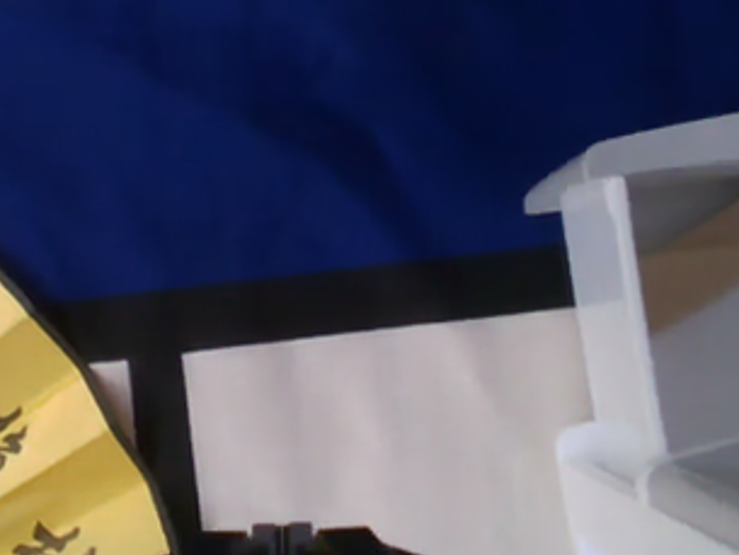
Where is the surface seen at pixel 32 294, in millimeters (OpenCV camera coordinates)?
(-127, 6, 407)

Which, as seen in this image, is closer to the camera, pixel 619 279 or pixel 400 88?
pixel 619 279

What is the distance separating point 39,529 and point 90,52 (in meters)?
0.18

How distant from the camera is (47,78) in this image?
412 mm

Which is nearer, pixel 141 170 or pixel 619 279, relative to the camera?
pixel 619 279

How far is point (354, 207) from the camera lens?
0.42 meters

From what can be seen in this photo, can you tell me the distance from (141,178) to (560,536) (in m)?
0.21

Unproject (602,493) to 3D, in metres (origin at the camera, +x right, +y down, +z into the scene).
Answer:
(0.079, 0.074, 0.384)

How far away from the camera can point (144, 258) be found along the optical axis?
1.352ft

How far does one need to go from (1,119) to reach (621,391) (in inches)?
9.78

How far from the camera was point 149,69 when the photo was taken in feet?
1.36

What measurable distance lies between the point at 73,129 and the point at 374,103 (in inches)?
4.57

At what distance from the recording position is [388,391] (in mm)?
418

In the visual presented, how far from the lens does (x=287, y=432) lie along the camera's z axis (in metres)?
0.41

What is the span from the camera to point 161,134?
41.5cm

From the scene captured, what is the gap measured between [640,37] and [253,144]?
15.7cm

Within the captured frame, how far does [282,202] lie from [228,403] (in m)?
0.08

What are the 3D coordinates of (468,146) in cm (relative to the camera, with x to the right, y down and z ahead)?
(3.8, -5.1, 42.5)

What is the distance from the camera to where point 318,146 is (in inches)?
16.53

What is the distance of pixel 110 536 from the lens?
0.40 meters
